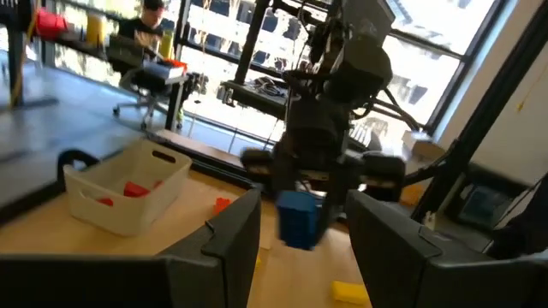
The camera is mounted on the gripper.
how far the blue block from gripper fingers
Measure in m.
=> 0.150
